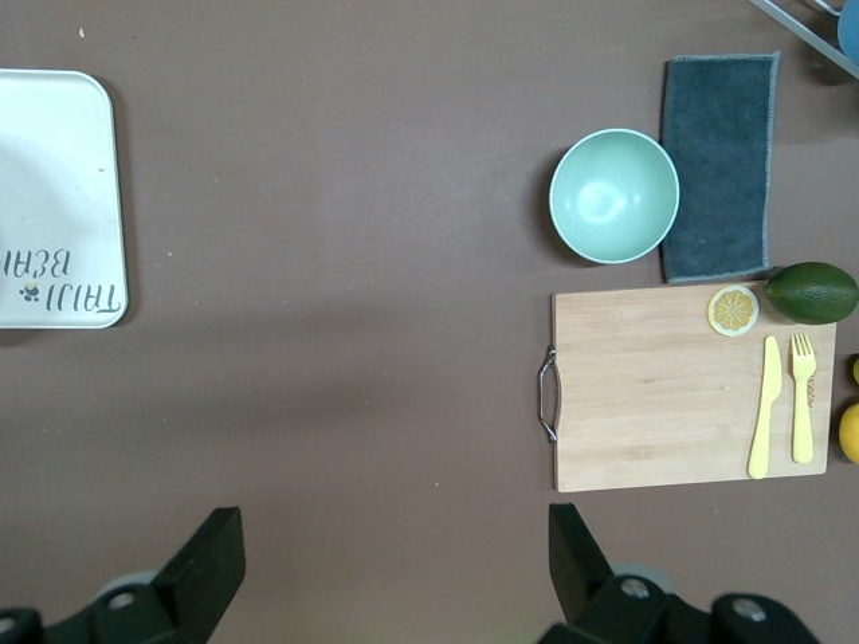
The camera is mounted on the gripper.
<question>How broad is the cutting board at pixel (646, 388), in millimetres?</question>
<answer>323 millimetres</answer>
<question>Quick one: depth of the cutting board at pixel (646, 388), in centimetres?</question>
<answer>59.3 centimetres</answer>
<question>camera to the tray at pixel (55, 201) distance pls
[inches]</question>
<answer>21.7 inches</answer>
